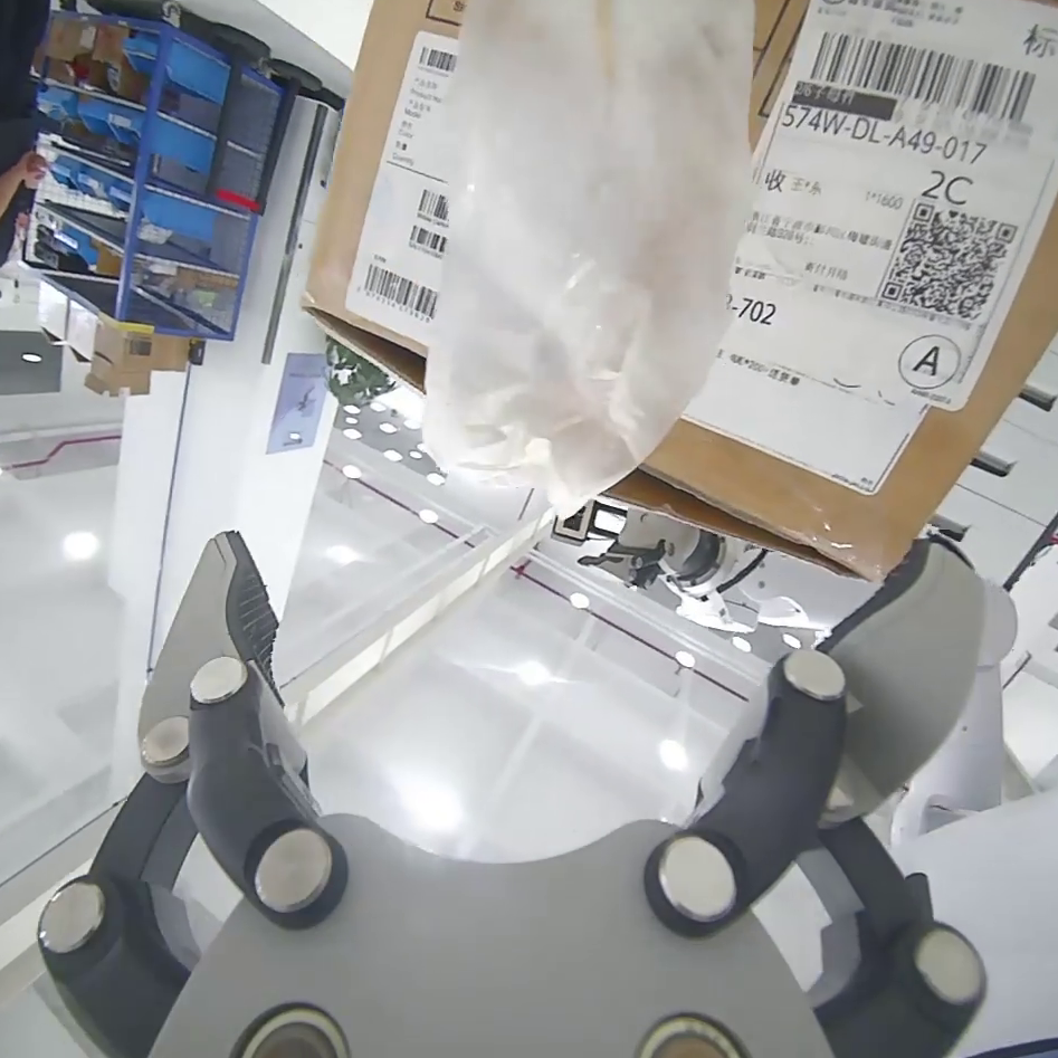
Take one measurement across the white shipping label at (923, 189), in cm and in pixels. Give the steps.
True size ≈ 7.6 cm
Edges: (765, 133), (1040, 231)
Size in pixels = √((1040 - 765)² + (231 - 133)²) = 292 px
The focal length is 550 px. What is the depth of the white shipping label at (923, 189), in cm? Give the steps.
Depth = focal length × true size / size in pixels = 550 × 7.6 / 292 = 14.3 cm
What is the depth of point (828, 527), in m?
0.17
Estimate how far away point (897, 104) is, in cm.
13.5
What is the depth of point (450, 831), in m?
3.52
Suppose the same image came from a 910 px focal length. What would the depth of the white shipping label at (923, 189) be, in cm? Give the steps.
Depth = focal length × true size / size in pixels = 910 × 7.6 / 292 = 23.7 cm
